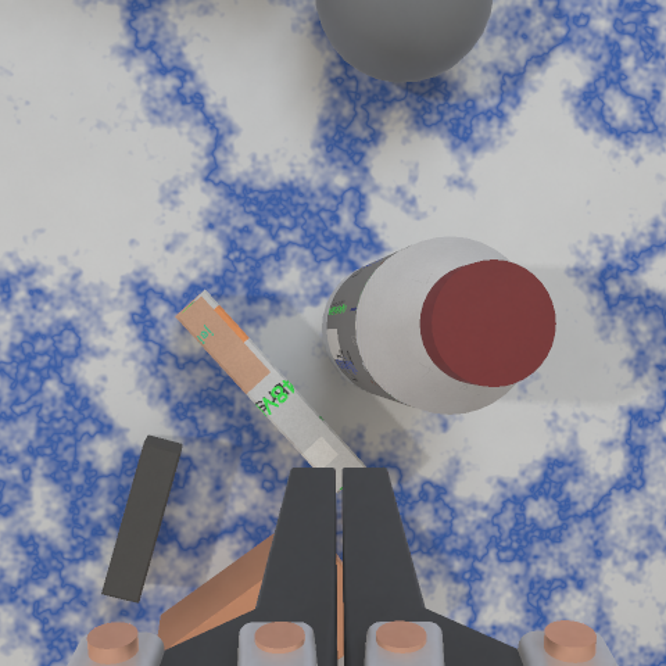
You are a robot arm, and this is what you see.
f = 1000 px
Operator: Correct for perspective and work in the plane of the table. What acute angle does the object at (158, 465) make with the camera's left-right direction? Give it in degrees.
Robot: 74 deg
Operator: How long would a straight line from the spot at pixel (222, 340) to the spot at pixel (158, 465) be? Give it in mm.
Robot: 47 millimetres
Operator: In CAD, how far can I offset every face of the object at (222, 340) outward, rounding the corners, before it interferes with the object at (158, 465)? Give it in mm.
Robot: 29 millimetres
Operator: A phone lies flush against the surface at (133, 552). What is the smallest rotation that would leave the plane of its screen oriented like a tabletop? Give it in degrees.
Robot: 0 deg
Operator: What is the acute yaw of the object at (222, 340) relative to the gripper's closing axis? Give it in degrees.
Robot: 48 deg
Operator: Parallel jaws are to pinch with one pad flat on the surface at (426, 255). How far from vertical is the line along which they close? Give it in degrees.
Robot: 67 deg
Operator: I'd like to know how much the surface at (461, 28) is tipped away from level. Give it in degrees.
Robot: 52 deg
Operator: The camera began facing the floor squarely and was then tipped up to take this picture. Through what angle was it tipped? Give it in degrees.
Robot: 7 deg
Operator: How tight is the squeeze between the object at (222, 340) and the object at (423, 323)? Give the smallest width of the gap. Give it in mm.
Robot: 17 millimetres
